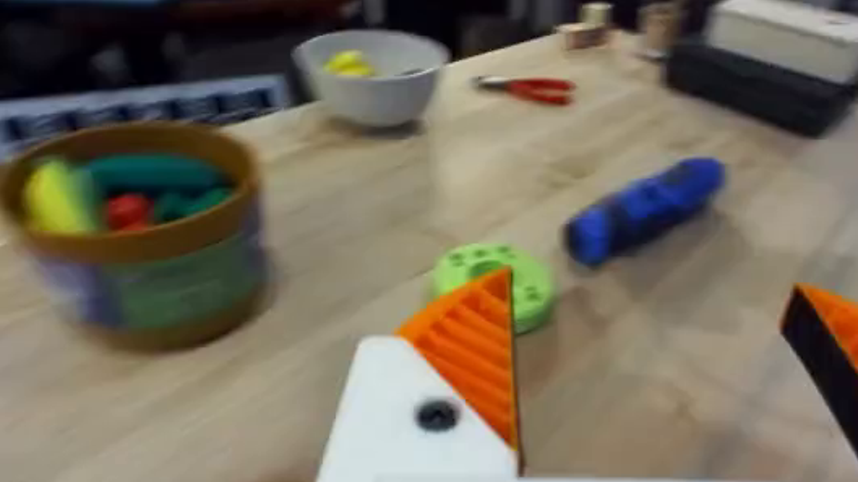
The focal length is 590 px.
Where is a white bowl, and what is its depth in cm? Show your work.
Pixel: (378, 101)
Opposite edges: (307, 77), (437, 77)
Size in the image = 437 - 307 = 130 px
Actual size ≈ 13.0 cm
Distance from the camera = focal length · actual size / size in the image = 590 · 13.0 / 130 = 59.0 cm
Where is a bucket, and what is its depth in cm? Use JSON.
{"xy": [158, 286], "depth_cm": 33.4}
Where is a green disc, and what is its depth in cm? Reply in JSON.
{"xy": [469, 262], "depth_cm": 44.0}
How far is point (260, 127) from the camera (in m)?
0.627
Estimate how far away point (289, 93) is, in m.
1.573
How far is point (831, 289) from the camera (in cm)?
49.4
